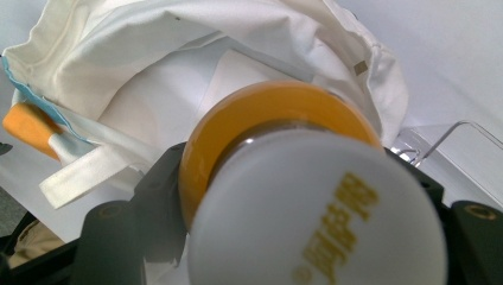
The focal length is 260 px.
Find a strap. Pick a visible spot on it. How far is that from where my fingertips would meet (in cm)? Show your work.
Where the fingertips would meet: at (271, 157), depth ≈ 11.2 cm
Strap: at (70, 183), depth ≈ 19.0 cm
Ahead = object depth − fingertip depth = 19.0 − 11.2 = 7.8 cm
Right of the fingertips ≈ -14.2 cm
Down from the fingertips ≈ 2.4 cm
Total distance = √(ahead² + right² + down²) = √(7.8² + (-14.2)² + 2.4²) = 16.4 cm
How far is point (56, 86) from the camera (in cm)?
22.1
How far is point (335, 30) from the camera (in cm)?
18.9
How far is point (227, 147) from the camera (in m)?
0.087
